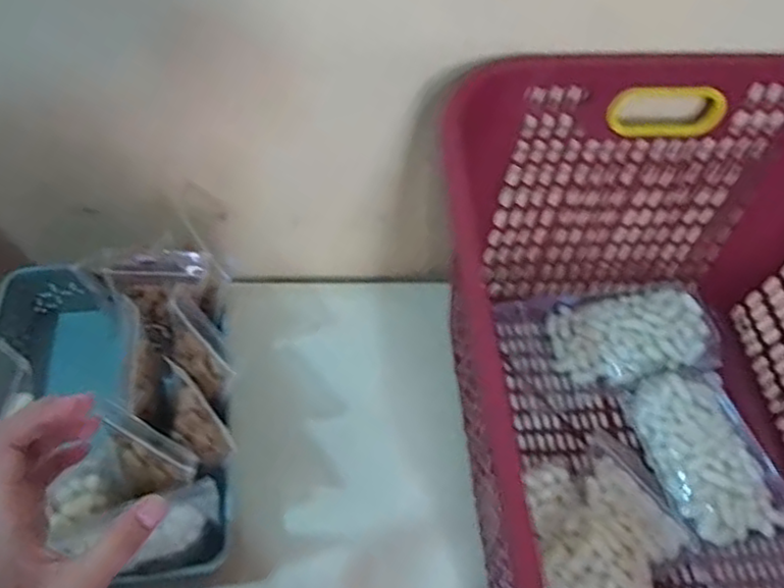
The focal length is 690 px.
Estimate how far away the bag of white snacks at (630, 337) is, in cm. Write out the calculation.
Opposite edges: (551, 353), (711, 325)
Actual size ≈ 17.8 cm
Apparent size = sqrt((711 - 551)^2 + (353 - 325)^2) = 162 px
Depth = focal length * actual size / apparent size = 690 * 17.8 / 162 = 75.8 cm
